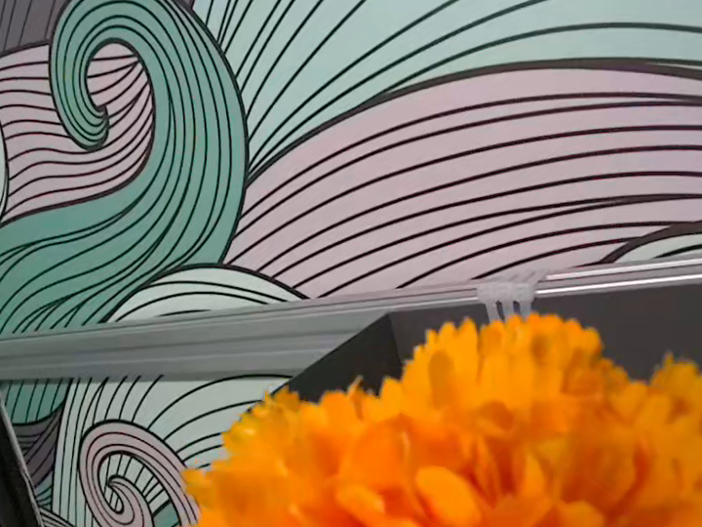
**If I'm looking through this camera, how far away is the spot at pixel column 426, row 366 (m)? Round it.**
0.09 m

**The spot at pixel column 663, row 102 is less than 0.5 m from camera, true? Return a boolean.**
true

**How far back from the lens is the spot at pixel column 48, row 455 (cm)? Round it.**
61 cm

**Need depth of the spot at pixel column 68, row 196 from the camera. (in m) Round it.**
0.49 m

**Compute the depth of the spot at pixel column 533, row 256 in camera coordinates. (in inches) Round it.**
12 in

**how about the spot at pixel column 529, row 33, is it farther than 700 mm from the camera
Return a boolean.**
false

